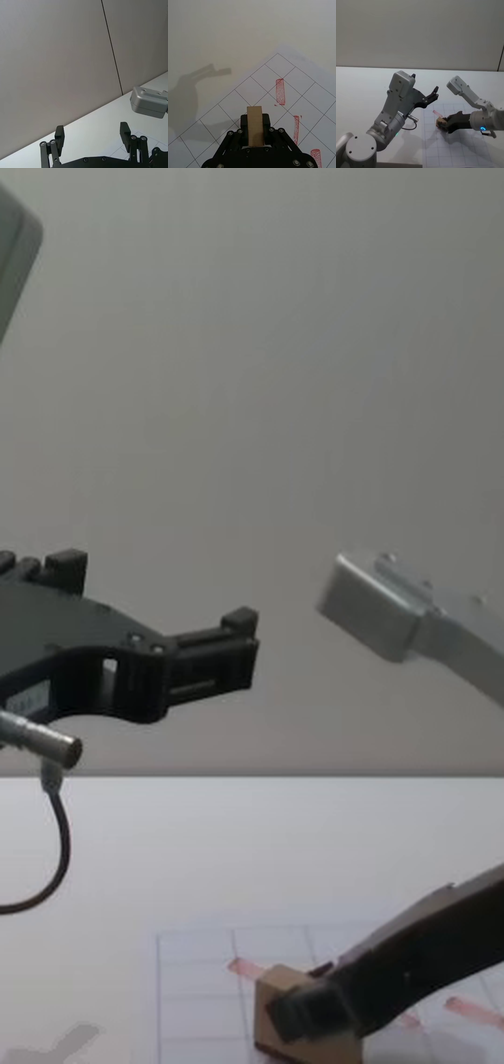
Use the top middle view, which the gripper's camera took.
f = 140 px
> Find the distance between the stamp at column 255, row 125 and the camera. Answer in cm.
Estimated at 16.0 centimeters.
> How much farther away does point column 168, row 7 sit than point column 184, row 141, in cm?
Roughly 9.6 centimeters.
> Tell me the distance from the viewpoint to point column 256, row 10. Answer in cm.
It's about 24.9 centimeters away.
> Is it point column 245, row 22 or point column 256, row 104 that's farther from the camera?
It's point column 245, row 22.
